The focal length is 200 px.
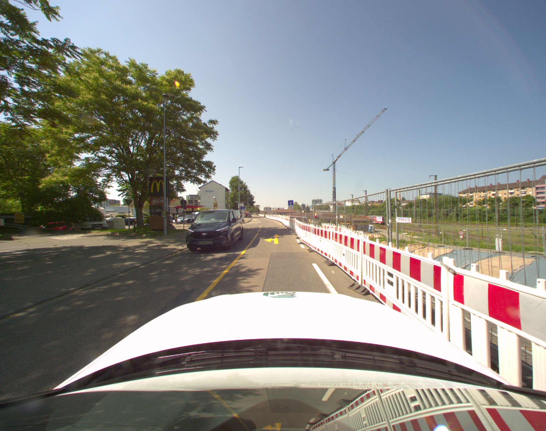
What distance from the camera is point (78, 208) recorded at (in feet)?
61.7

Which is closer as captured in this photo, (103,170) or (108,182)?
(108,182)

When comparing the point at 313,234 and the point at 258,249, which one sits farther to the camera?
the point at 258,249

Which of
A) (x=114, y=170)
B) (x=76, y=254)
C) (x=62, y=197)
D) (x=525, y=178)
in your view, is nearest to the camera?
(x=525, y=178)

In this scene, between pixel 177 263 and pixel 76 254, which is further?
pixel 76 254

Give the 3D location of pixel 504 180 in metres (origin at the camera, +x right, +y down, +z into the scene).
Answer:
(2.30, -0.34, 2.06)

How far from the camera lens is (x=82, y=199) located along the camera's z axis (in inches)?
766

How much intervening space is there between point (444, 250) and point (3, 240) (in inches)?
1361

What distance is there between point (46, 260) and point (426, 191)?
11.2 meters

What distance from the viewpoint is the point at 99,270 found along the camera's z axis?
19.4 feet

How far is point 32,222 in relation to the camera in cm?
1823

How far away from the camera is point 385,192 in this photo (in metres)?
3.96

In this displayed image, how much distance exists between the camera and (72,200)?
18618mm

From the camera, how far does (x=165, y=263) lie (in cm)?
702

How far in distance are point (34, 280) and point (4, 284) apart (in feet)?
1.51

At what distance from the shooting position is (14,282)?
4839 mm

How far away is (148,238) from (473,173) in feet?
49.8

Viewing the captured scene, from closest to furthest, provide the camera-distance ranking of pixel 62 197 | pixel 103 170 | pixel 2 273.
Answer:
pixel 2 273 → pixel 103 170 → pixel 62 197

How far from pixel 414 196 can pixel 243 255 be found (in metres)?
6.10

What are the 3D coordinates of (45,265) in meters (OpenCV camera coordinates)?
(-7.31, 1.60, 6.45)

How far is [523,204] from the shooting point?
178 cm

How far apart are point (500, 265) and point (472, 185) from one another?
17.2 metres

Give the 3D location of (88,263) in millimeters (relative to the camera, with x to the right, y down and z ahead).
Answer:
(-6133, 1582, 6646)
